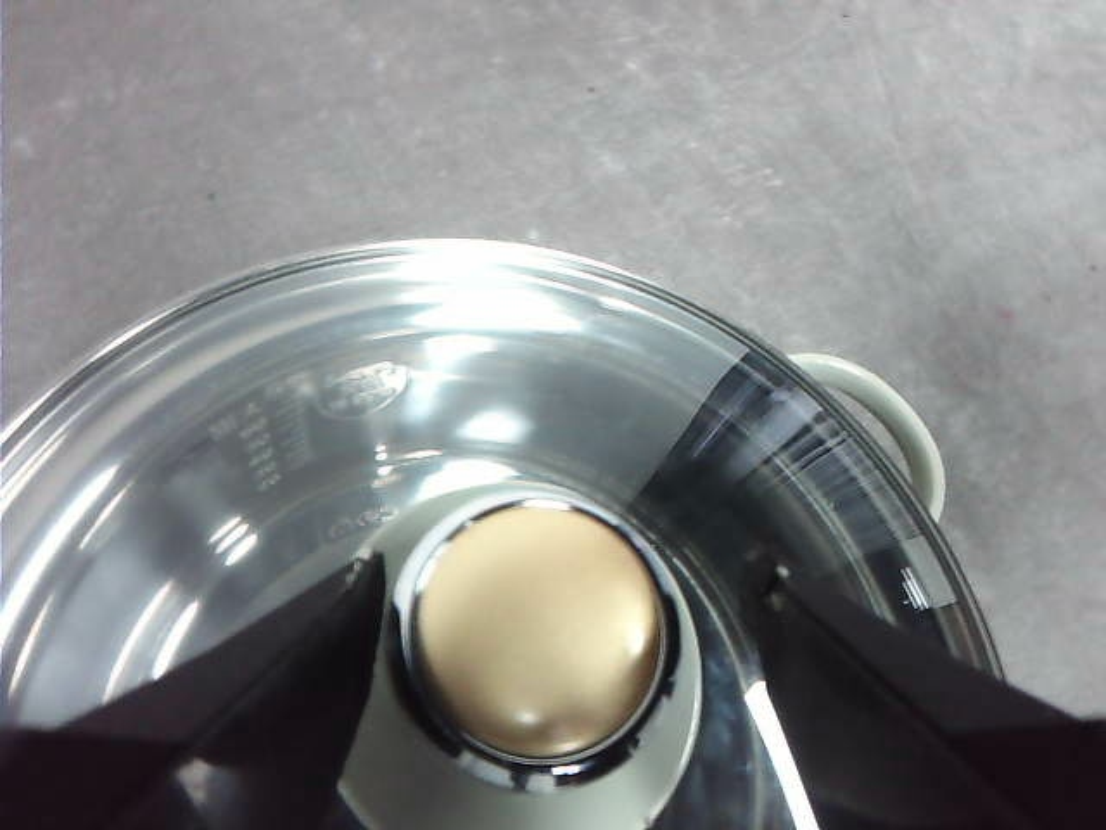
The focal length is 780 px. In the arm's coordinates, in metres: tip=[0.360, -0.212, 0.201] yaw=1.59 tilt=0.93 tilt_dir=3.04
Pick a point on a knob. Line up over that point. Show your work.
Knob: pixel (538, 632)
Going straight down, the gripper lands at: (565, 574)
Error right in the image ≈ -0.005 m
Error up in the image ≈ -0.012 m
Image right, in the arm's axes = (cos(yaw), sin(yaw)) = (cos(1.59), sin(1.59)) = (-0.019, 1.000)
Image up, in the arm's axes = (-sin(yaw), cos(yaw)) = (-1.000, -0.019)
Move = error right · image right + error up · image up = -0.005 · (-0.019, 1.000) + (-0.012) · (-1.000, -0.019) = (0.012, -0.005) m
New position = tip + move = (0.360, -0.212) + (0.012, -0.005) = (0.372, -0.217) m
Length of the move = √(0.012² + (-0.005)²) = 0.013 m
Lined up before the move (within 0.02 m)? 0.013 < 0.02, so yes
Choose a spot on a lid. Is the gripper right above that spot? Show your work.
Lid: pixel (346, 417)
Going straight down, the gripper lands at: (565, 574)
Error right in the image ≈ -0.052 m
Error up in the image ≈ 0.071 m
Image right, in the arm's axes = (cos(yaw), sin(yaw)) = (cos(1.59), sin(1.59)) = (-0.019, 1.000)
Image up, in the arm's axes = (-sin(yaw), cos(yaw)) = (-1.000, -0.019)
Move = error right · image right + error up · image up = -0.052 · (-0.019, 1.000) + 0.071 · (-1.000, -0.019) = (-0.070, -0.053) m
New position = tip + move = (0.360, -0.212) + (-0.070, -0.053) = (0.290, -0.265) m
Length of the move = √((-0.070)² + (-0.053)²) = 0.088 m
Lined up (within 0.02 m)? 0.088 ≥ 0.02, so no
